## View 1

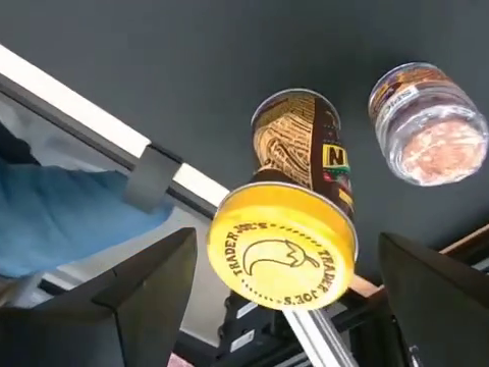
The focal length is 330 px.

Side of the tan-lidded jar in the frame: right.
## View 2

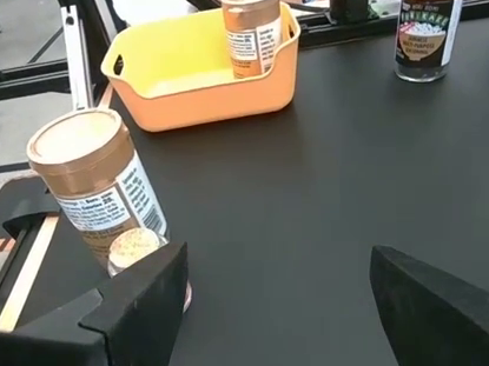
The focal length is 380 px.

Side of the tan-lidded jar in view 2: left.
